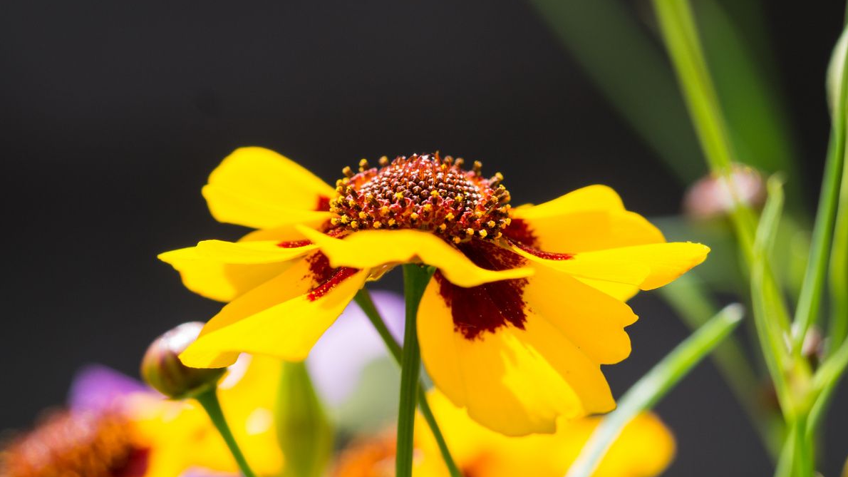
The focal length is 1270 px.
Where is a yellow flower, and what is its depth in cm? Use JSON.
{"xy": [475, 301], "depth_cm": 8.1}
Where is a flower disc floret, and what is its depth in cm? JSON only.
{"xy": [421, 199], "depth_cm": 8.7}
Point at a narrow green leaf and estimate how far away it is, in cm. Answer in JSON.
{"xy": [594, 456], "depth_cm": 8.4}
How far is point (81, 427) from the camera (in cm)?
11.8
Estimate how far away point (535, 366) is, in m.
0.076
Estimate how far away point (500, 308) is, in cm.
8.1
